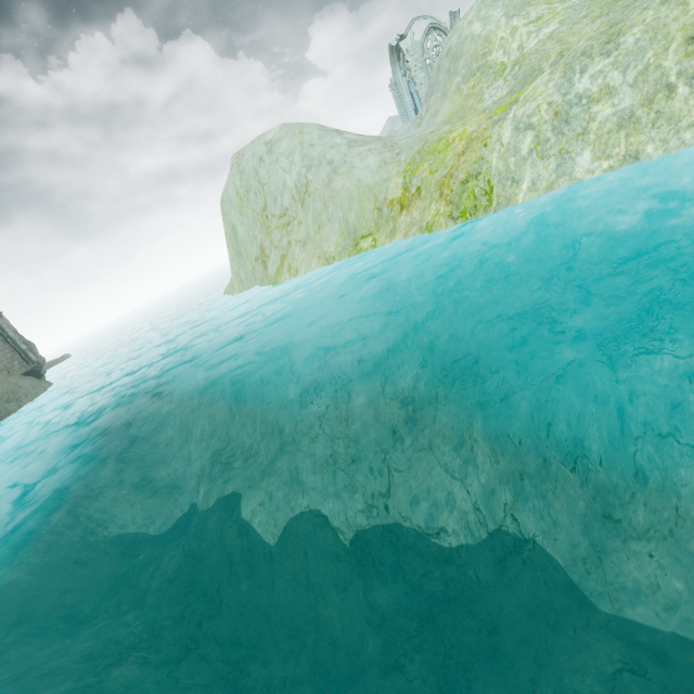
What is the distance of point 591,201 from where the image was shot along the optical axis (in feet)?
32.0

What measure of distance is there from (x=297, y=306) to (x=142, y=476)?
14.0 m

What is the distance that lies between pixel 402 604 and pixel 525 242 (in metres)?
11.6

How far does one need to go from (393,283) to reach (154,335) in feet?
154

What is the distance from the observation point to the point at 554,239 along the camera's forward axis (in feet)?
33.5

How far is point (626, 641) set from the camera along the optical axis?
20.8ft

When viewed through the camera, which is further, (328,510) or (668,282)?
(328,510)

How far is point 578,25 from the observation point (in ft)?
40.1

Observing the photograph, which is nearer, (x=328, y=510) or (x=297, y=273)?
(x=328, y=510)

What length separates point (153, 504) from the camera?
1888 centimetres

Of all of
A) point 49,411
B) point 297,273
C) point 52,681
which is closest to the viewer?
point 52,681

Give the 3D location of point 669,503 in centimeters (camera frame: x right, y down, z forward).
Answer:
(585, 284, 629)

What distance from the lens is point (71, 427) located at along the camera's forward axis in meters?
25.9

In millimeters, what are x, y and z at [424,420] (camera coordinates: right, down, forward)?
(2517, 2376, 11266)

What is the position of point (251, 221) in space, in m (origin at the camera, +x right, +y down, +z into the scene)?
(-6.38, -8.33, 23.08)

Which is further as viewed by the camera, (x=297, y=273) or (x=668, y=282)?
(x=297, y=273)

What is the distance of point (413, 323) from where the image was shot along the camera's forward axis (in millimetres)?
12695

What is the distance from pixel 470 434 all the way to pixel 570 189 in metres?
7.77

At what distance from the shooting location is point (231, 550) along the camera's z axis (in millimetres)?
13156

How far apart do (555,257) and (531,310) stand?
193 cm

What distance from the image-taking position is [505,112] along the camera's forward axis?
12.2m

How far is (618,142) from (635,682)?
1209 cm

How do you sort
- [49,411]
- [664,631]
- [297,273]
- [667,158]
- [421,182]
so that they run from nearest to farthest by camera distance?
[664,631], [667,158], [421,182], [297,273], [49,411]
